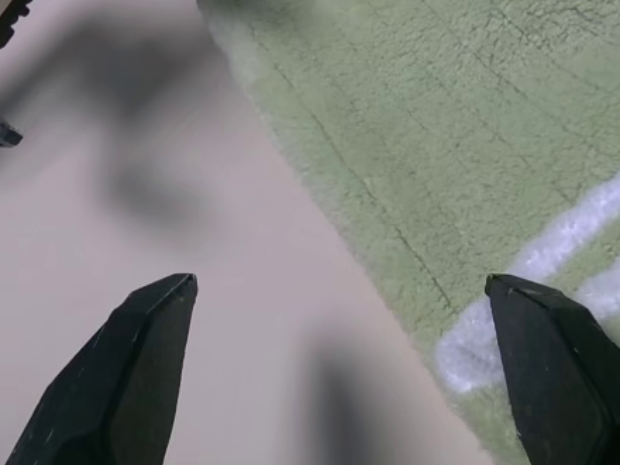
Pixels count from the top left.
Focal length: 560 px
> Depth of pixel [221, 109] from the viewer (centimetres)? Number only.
24.2
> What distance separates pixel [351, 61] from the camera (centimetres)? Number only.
22.1
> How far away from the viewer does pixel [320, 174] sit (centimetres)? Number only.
20.3
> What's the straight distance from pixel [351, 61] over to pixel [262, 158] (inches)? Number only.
2.0
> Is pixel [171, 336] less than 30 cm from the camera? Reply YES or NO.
YES
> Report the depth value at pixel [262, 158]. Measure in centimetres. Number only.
21.8
